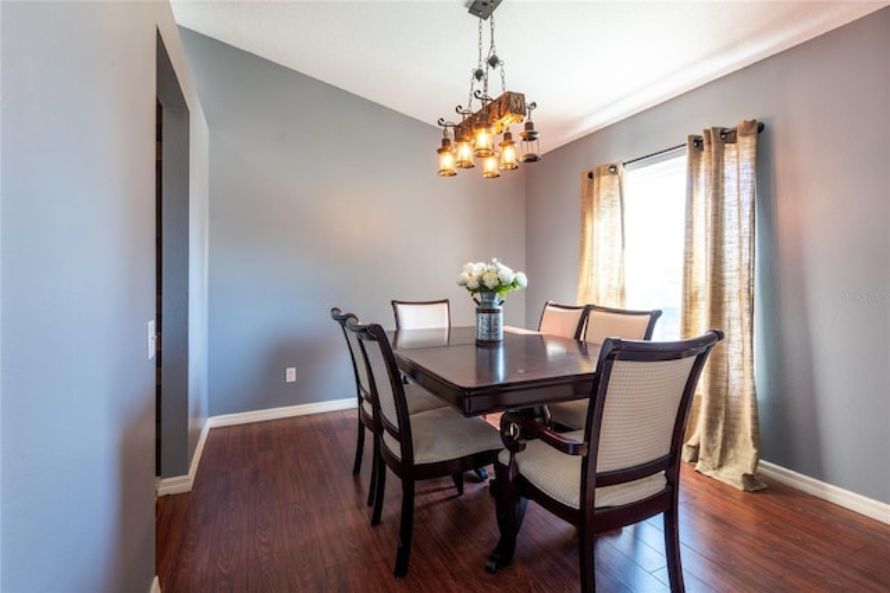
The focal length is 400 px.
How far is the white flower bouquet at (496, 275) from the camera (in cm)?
220.1
